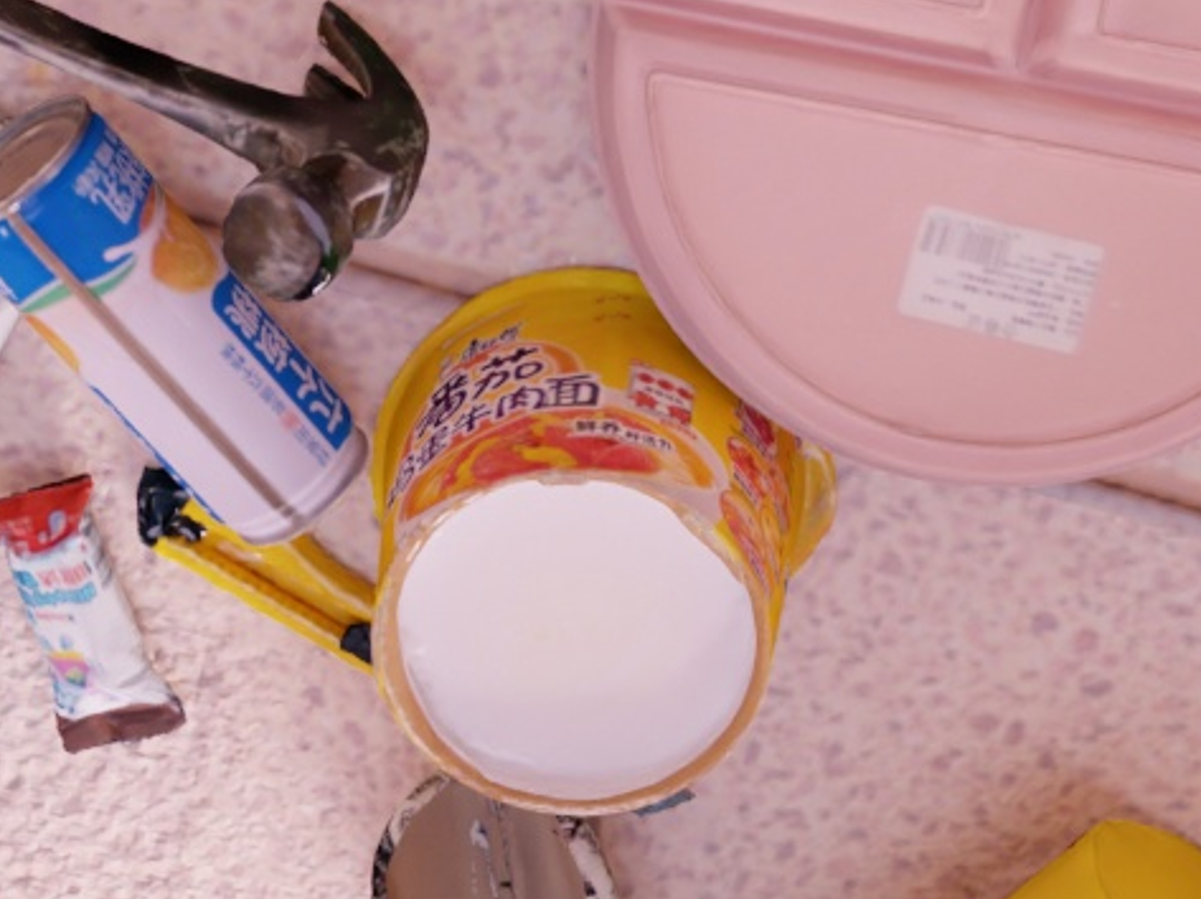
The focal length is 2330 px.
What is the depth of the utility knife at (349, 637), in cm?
74.4
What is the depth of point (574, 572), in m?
0.61
